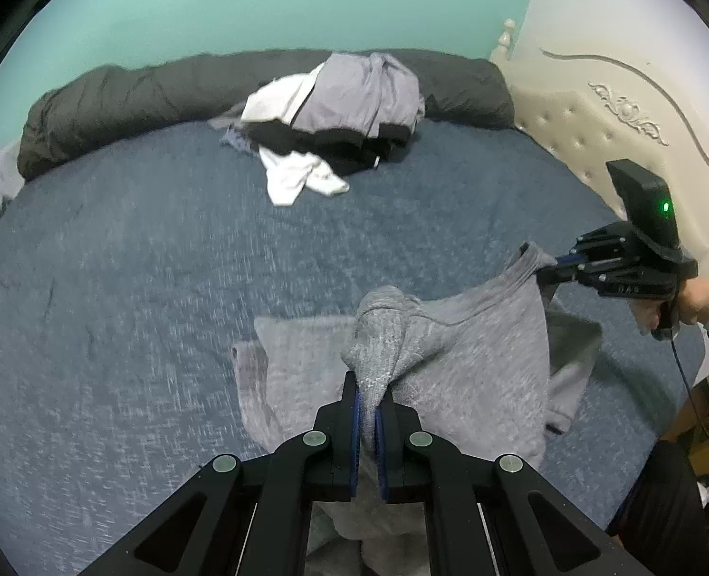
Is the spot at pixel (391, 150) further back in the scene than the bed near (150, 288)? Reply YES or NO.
YES
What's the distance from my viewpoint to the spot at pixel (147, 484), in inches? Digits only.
6.9
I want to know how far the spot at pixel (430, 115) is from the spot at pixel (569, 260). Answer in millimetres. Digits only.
899
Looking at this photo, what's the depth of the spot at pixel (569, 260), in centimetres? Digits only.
23.0
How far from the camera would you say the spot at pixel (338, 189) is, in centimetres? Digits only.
50.5
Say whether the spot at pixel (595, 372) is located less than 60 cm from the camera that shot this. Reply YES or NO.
YES
